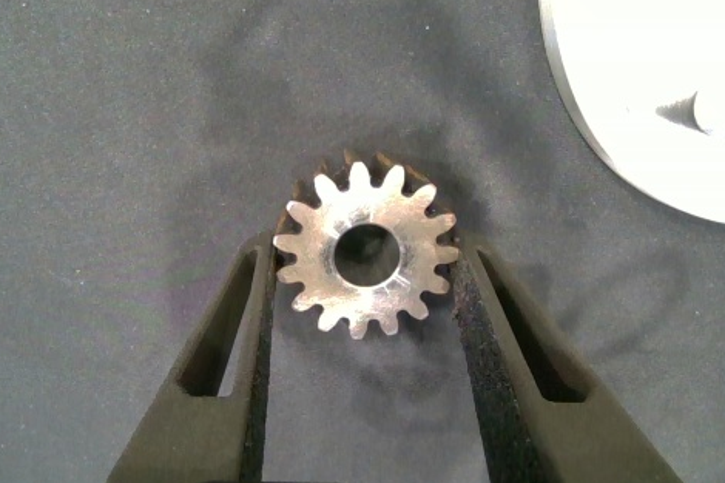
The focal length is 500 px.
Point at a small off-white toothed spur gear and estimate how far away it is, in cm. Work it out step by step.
Location: (367, 209)
Endpoints: (355, 162), (376, 320)
Apparent size = sqrt((376 - 355)^2 + (320 - 162)^2) = 159 px
True size ≈ 4.0 cm
Distance from the camera = focal length * true size / apparent size = 500 * 4.0 / 159 = 12.6 cm
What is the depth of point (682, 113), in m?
0.103
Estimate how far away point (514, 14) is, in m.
0.119
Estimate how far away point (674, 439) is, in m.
0.168
